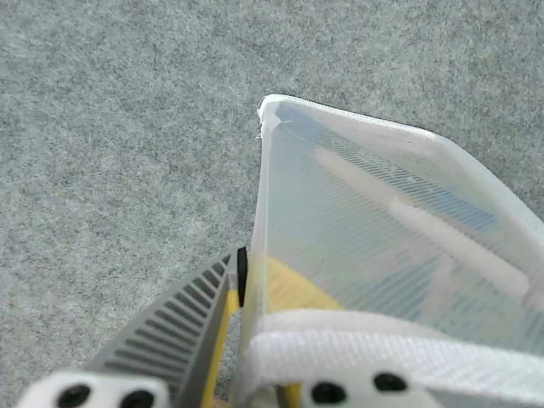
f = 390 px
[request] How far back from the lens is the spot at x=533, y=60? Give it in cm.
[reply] Approximately 27.5 centimeters
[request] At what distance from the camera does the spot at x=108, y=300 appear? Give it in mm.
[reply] Approximately 262 millimeters
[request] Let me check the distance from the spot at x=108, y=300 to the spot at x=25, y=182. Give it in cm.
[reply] Approximately 9.3 centimeters
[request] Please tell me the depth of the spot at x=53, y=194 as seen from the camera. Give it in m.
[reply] Approximately 0.250 meters
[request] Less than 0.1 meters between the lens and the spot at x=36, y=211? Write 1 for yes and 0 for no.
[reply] 0
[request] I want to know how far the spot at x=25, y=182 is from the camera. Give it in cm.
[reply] Approximately 24.7 centimeters
